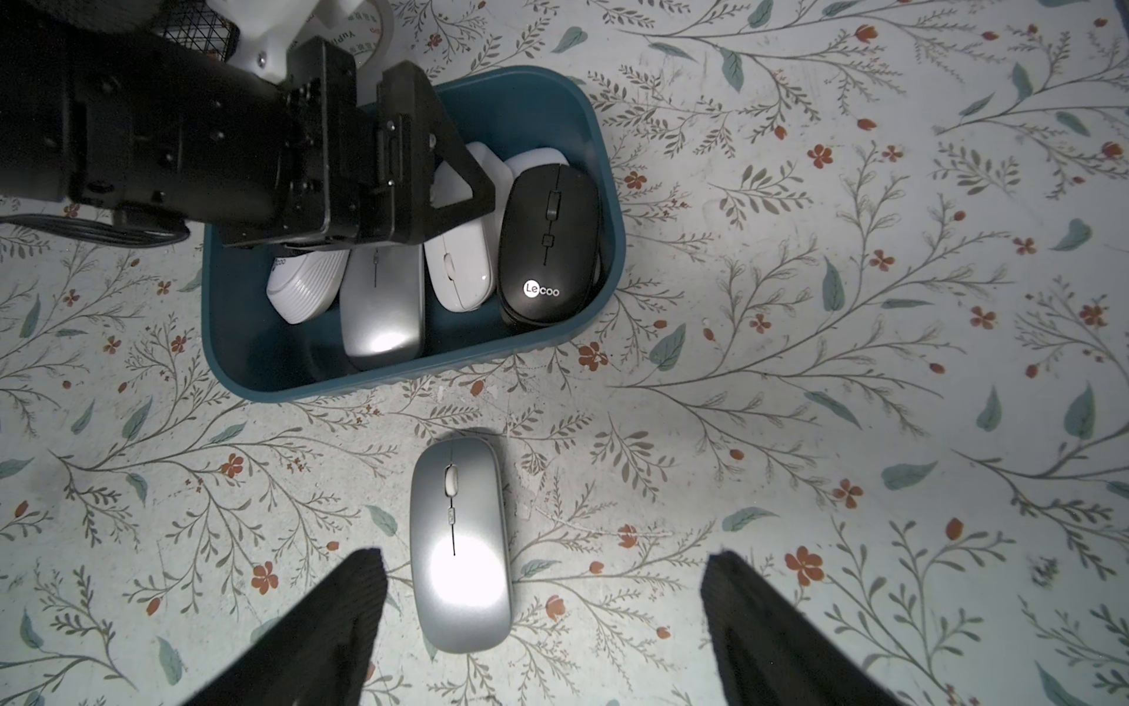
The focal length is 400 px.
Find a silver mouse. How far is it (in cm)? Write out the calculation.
Location: (460, 543)
Opposite edges: (410, 550), (506, 541)
Size in the image = √((506 - 410)² + (550 - 541)²) = 96 px
Actual size ≈ 5.5 cm
Distance from the camera = focal length × actual size / size in the image = 400 × 5.5 / 96 = 22.9 cm
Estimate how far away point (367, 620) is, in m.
0.089
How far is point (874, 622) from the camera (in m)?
0.214
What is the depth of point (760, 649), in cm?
7.3
